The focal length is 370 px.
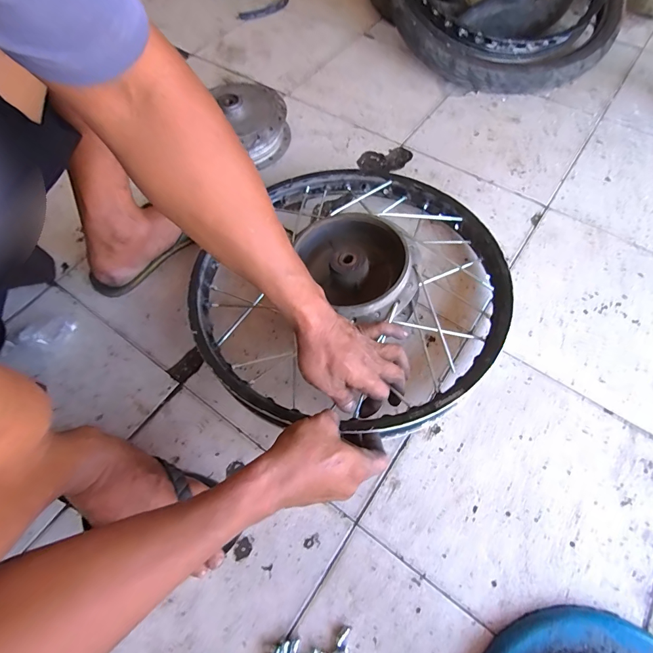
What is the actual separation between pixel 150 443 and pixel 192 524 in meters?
0.25

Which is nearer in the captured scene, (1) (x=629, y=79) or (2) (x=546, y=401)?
(2) (x=546, y=401)

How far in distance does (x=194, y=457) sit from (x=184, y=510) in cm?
21.0

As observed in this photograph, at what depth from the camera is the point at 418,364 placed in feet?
1.71

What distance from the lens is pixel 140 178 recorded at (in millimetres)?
298

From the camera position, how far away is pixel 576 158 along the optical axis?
2.225 feet

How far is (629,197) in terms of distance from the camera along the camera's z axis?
2.025 feet

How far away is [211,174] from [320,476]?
26.6cm

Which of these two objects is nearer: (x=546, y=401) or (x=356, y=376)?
(x=356, y=376)

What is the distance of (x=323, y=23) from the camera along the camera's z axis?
0.95 metres

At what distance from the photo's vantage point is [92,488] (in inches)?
15.98

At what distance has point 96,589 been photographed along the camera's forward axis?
25.0cm

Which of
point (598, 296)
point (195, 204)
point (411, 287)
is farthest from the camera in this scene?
point (598, 296)

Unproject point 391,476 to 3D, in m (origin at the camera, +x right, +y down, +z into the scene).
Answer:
(0.081, 0.184, 0.463)

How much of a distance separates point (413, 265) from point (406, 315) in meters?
0.07

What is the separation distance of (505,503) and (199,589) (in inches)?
14.21

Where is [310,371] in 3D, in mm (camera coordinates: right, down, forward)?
(-16, 46, 392)

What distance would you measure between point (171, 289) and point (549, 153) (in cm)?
74.4

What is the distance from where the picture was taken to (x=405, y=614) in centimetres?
40.1

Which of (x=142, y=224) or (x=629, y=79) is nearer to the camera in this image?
(x=142, y=224)

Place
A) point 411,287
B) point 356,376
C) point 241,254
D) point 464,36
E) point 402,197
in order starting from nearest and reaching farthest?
point 241,254 < point 356,376 < point 411,287 < point 402,197 < point 464,36

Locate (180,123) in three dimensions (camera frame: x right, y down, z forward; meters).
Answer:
(-0.105, -0.147, 0.271)

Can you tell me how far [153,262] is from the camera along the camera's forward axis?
603 mm
